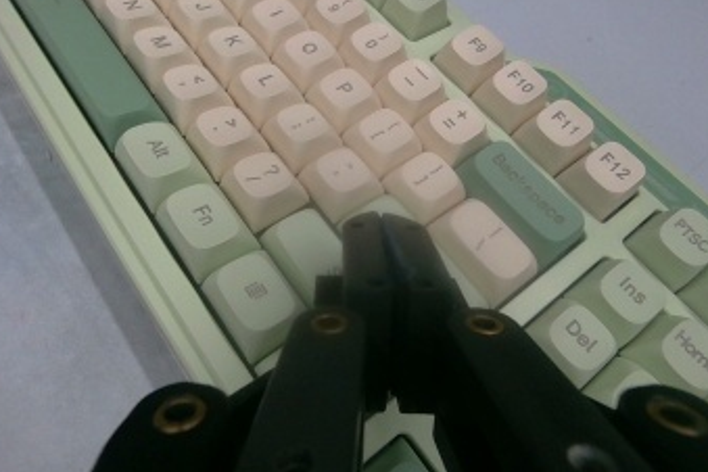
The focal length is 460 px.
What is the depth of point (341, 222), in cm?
11.8
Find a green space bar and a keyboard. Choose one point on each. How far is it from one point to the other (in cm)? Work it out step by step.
Green space bar: at (111, 97), depth ≈ 12.3 cm
Keyboard: at (257, 113), depth ≈ 12.9 cm
Difference across the image ≈ 3.9 cm
Depth difference = 12.9 − 12.3 = 0.6 cm
Straight-line distance = √(difference across the image² + depth difference²) = √(3.9² + 0.6²) = 3.9 cm
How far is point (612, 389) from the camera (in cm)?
10.4
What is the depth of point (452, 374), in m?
0.070
